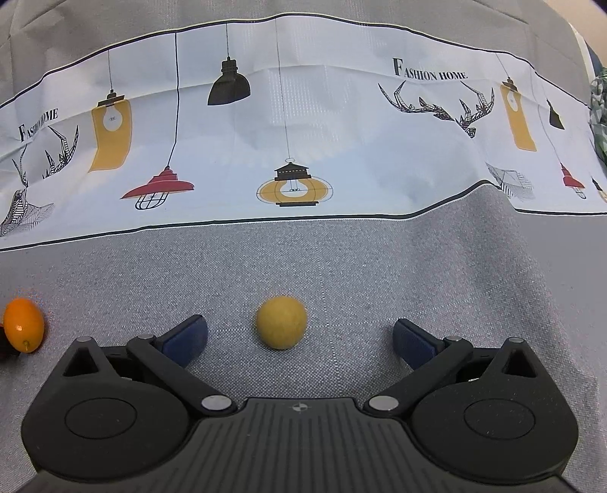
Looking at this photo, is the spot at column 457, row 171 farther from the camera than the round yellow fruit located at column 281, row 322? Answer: yes
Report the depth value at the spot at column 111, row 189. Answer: 25.6 cm
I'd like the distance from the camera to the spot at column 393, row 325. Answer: 14.6 cm
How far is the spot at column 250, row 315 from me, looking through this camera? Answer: 15.3 cm
